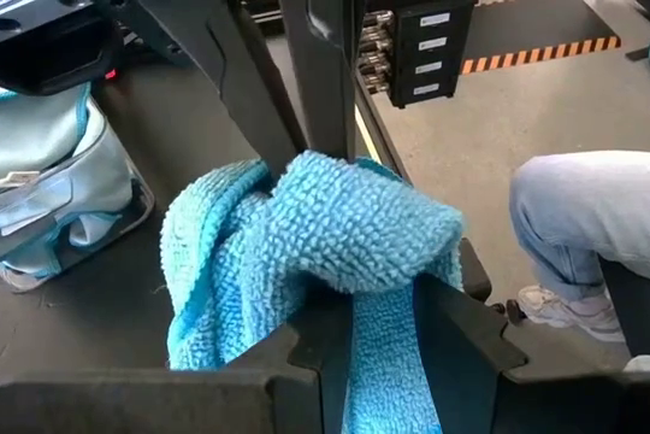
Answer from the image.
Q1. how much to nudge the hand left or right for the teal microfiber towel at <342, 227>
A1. I'd say 1.1 centimeters to the left.

